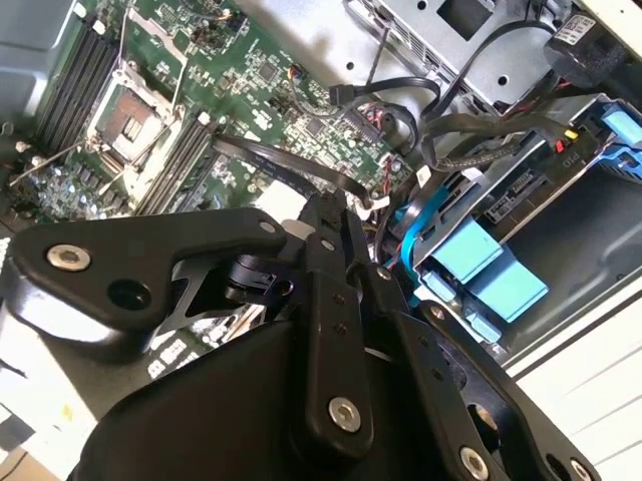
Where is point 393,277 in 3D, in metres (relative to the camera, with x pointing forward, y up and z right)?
(0.124, -0.012, 0.023)

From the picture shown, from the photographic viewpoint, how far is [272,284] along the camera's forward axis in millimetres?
107

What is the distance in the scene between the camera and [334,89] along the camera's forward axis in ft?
0.95

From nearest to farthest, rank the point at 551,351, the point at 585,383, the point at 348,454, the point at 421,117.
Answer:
the point at 348,454 → the point at 551,351 → the point at 421,117 → the point at 585,383

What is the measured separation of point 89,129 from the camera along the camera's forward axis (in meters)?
0.38

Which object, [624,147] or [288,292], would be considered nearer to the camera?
[288,292]

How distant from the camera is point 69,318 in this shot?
0.203 ft

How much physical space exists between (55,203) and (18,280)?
1.380 feet

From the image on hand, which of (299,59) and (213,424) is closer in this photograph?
(213,424)

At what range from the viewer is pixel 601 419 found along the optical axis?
0.36 metres

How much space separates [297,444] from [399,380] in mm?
30

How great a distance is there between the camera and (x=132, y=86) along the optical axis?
1.153 feet

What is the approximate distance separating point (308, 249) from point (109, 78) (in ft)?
1.13

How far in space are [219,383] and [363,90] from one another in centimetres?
27.1

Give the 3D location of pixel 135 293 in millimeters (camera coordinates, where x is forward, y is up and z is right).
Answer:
(71, -10, -33)

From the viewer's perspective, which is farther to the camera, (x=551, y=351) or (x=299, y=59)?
(x=299, y=59)

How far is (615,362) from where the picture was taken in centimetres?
34.3

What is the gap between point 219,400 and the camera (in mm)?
64

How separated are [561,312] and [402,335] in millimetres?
150

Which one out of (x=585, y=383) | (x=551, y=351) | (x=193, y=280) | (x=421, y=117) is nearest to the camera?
(x=193, y=280)

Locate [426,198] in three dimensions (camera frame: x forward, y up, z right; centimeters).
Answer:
(22.6, 2.3, 6.1)

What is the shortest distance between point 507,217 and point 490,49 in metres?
0.10

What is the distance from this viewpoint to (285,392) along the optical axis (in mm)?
72
